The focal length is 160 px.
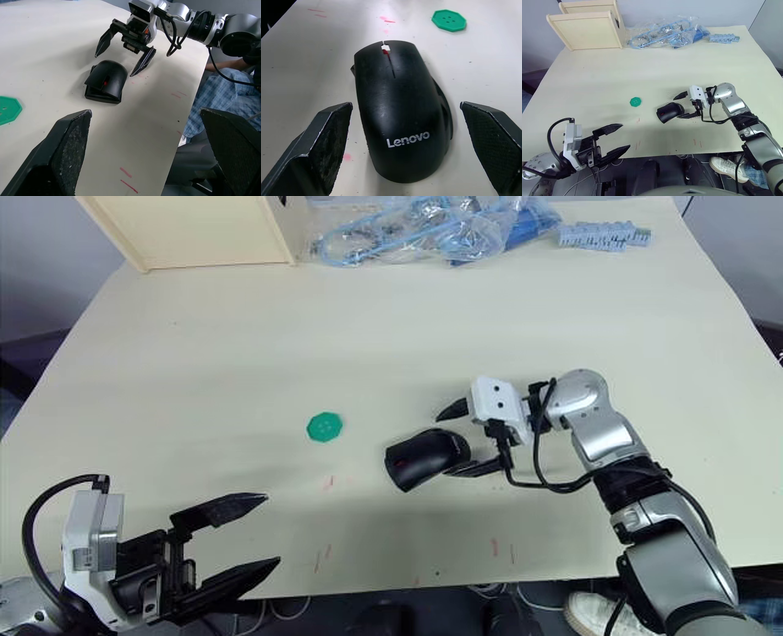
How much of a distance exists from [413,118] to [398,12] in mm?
198

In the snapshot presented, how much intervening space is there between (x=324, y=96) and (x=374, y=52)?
0.063 meters

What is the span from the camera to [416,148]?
10.0 centimetres

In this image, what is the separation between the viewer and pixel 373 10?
241mm

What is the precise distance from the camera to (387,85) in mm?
119

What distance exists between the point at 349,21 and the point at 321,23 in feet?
0.123

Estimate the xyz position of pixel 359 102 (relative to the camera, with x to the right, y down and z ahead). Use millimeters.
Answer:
(-25, 4, 124)

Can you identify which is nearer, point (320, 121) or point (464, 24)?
point (320, 121)

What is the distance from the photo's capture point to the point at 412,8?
0.252m

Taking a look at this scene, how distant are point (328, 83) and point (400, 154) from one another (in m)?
0.103

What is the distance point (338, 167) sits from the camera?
0.248ft

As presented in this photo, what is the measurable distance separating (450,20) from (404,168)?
0.213 meters

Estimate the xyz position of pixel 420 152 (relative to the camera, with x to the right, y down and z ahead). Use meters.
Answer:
(0.019, 0.035, 0.101)

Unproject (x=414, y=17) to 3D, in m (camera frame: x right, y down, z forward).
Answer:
(0.034, -0.118, 0.237)

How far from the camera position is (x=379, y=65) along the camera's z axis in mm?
131

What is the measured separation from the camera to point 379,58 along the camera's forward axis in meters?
0.135

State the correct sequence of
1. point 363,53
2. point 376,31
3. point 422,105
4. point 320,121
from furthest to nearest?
1. point 376,31
2. point 363,53
3. point 422,105
4. point 320,121

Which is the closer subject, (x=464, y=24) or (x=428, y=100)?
(x=428, y=100)

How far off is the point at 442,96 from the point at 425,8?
0.608 feet

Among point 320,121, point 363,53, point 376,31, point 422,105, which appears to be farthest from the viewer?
point 376,31

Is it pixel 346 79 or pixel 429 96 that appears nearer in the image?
pixel 429 96

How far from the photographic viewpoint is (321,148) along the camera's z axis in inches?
2.41

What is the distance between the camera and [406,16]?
0.238 meters
